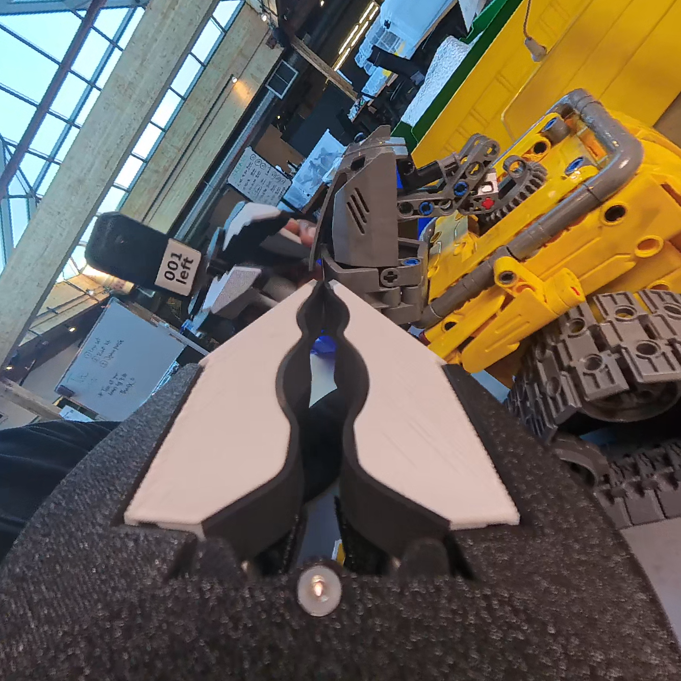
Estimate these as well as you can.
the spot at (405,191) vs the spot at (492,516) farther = spot at (405,191)
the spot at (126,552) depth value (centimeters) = 5.9
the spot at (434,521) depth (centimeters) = 6.5
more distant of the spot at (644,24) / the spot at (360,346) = spot at (644,24)
